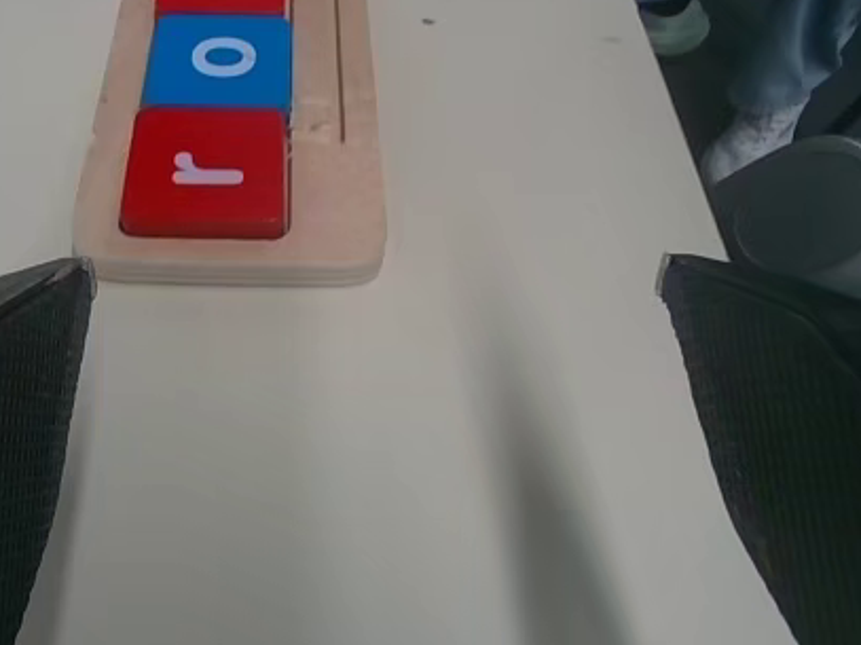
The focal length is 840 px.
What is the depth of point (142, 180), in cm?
18.1
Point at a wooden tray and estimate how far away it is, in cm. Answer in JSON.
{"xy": [333, 246], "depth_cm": 18.0}
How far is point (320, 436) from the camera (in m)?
0.16
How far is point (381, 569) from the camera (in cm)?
14.3
